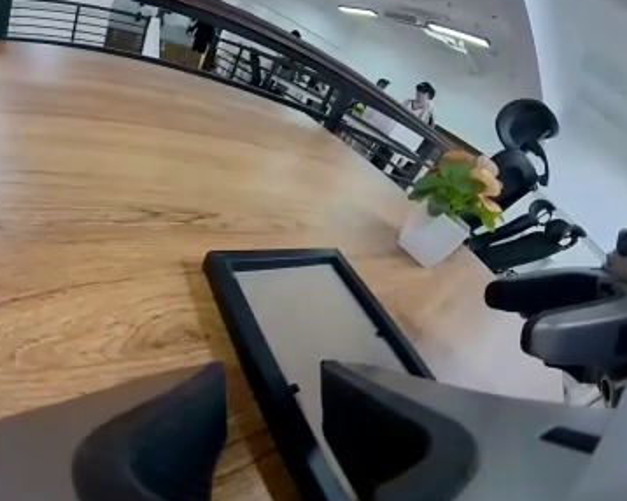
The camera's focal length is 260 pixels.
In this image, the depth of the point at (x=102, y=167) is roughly 157 mm.
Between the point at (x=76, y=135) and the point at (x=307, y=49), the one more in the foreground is the point at (x=76, y=135).
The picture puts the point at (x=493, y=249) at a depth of 1481 mm.
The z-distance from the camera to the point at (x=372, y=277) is 242 mm.
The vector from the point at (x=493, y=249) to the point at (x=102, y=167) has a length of 1814 mm.
